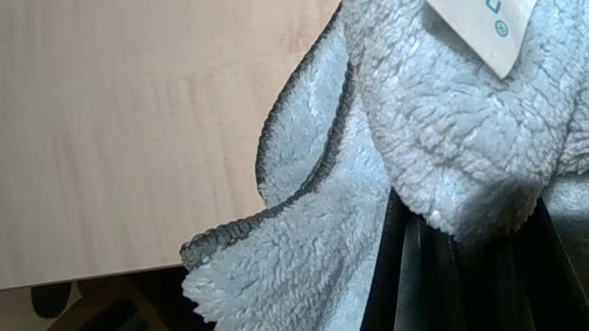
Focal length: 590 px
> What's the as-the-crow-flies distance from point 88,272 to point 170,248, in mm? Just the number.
40
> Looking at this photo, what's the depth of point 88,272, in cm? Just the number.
25.7
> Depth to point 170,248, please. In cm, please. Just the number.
24.1
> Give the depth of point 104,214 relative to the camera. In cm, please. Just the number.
25.5
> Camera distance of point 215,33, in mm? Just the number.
239
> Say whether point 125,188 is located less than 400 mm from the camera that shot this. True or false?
True.
